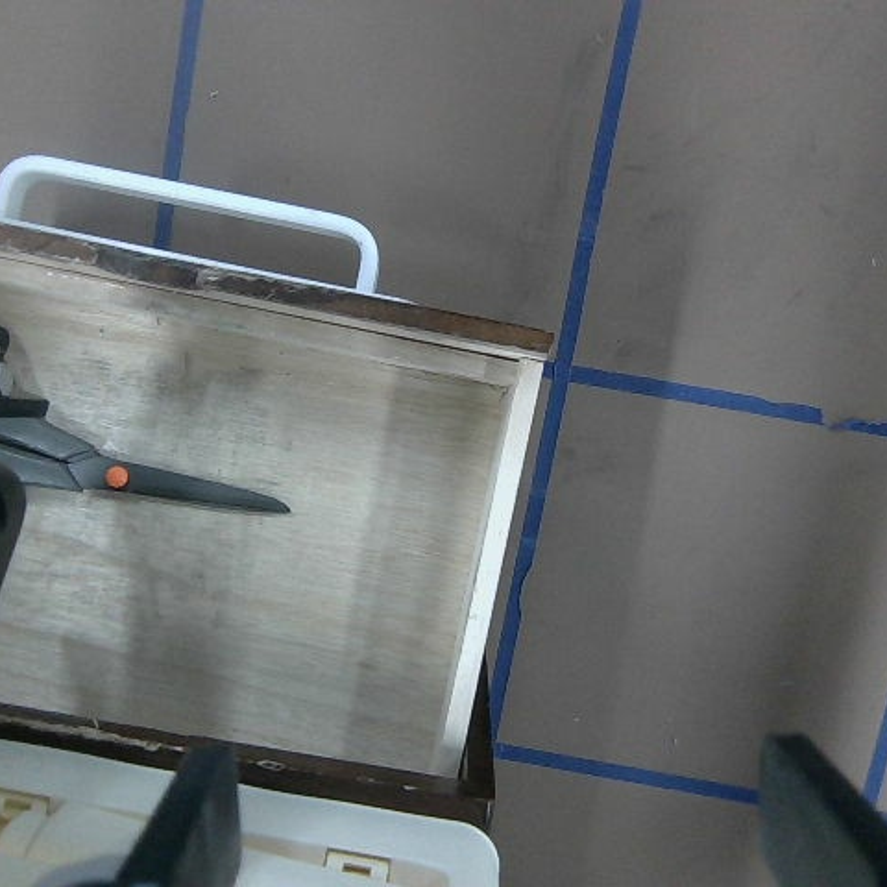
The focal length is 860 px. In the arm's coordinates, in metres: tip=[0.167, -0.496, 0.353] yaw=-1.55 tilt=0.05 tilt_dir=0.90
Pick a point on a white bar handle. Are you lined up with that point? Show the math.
White bar handle: pixel (28, 170)
Spot straight below the gripper: (479, 552)
Gap right in the picture ≈ -0.186 m
Gap up in the picture ≈ 0.163 m
Picture right, in the arm's axes = (cos(yaw), sin(yaw)) = (cos(-1.55), sin(-1.55)) = (0.021, -1.000)
Picture up, in the arm's axes = (-sin(yaw), cos(yaw)) = (1.000, 0.021)
Move = gap right × picture right + gap up × picture up = -0.186 × (0.021, -1.000) + 0.163 × (1.000, 0.021) = (0.159, 0.189) m
Target = tip + move = (0.167, -0.496) + (0.159, 0.189) = (0.326, -0.307) m
Length of the move = √(0.159² + 0.189²) = 0.247 m
Lined up (within 0.02 m)? 0.247 ≥ 0.02, so no
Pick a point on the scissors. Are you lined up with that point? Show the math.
Scissors: pixel (48, 457)
Spot straight below the gripper: (479, 552)
Gap right in the picture ≈ -0.196 m
Gap up in the picture ≈ 0.040 m
Picture right, in the arm's axes = (cos(yaw), sin(yaw)) = (cos(-1.55), sin(-1.55)) = (0.021, -1.000)
Picture up, in the arm's axes = (-sin(yaw), cos(yaw)) = (1.000, 0.021)
Move = gap right × picture right + gap up × picture up = -0.196 × (0.021, -1.000) + 0.040 × (1.000, 0.021) = (0.036, 0.197) m
Target = tip + move = (0.167, -0.496) + (0.036, 0.197) = (0.203, -0.299) m
Length of the move = √(0.036² + 0.197²) = 0.200 m
Lined up (within 0.02 m)? 0.200 ≥ 0.02, so no
